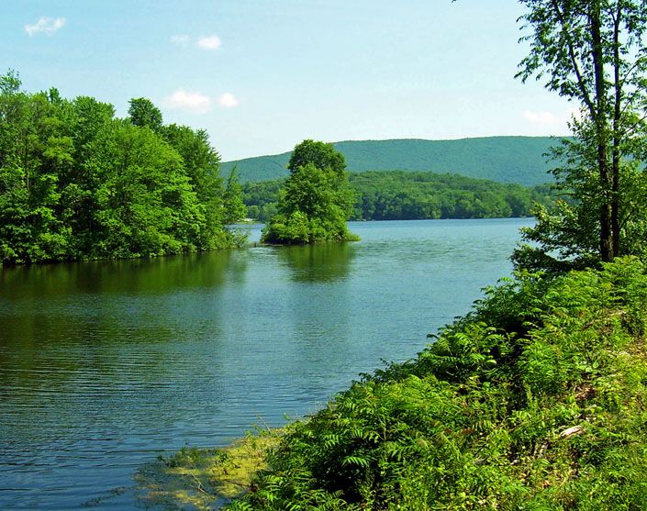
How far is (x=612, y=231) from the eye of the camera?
55.6 ft

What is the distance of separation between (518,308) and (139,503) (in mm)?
6020

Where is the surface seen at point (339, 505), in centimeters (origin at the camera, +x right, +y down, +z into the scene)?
(14, 221, 555)

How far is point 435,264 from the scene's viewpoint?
156 feet

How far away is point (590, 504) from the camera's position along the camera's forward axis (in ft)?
16.1

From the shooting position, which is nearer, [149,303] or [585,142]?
[585,142]

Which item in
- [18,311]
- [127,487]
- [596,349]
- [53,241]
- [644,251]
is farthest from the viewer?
[53,241]

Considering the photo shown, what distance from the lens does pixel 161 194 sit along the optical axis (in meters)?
63.7

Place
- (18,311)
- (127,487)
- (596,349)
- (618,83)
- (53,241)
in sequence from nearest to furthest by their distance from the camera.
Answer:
(596,349), (127,487), (618,83), (18,311), (53,241)

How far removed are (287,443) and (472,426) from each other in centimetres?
265

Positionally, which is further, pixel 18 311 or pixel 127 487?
pixel 18 311

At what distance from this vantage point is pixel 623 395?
6879 mm

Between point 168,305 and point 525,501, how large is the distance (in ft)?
81.2

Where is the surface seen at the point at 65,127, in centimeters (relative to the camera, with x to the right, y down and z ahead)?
(-2179, -1078, 5319)

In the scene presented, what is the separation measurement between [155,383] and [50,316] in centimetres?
1188

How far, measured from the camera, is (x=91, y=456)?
418 inches

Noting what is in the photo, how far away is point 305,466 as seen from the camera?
6.39 meters

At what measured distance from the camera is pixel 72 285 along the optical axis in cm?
3562

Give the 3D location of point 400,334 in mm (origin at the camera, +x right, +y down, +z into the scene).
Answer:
(2564, 2625, 20938)

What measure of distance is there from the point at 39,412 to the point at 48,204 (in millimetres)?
42234

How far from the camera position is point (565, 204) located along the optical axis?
23406 mm

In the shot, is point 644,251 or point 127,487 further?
point 644,251

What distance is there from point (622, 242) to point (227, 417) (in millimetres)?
14643
